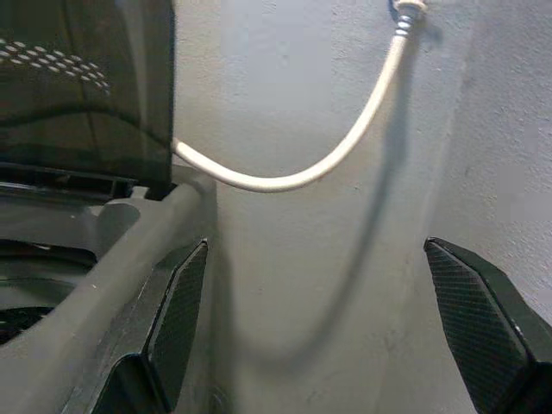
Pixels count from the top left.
Question: what's the real distance the spot at 171,122 to the spot at 134,36
Options: 45 mm | 94 mm
Answer: 94 mm

Question: what's the real distance the spot at 28,244 to the spot at 526,257
Options: 2979 mm | 1731 mm | 584 mm | 1006 mm
Answer: 584 mm

Question: what's the real distance the spot at 329,302 to the spot at 490,142
Options: 391 mm | 634 mm
Answer: 391 mm

Question: Need depth of the spot at 28,244 from the camera.
Options: 469 mm | 285 mm
Answer: 469 mm

Question: Checking: how far is the spot at 490,142 from my camera right now?
Options: 405 mm | 849 mm | 1778 mm
Answer: 405 mm

